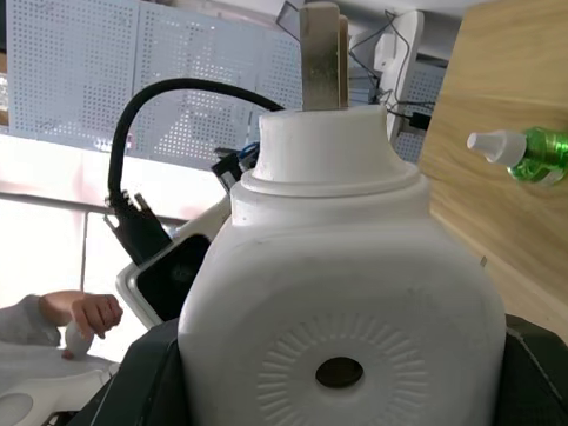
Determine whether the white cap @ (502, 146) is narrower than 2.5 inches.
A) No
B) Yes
B
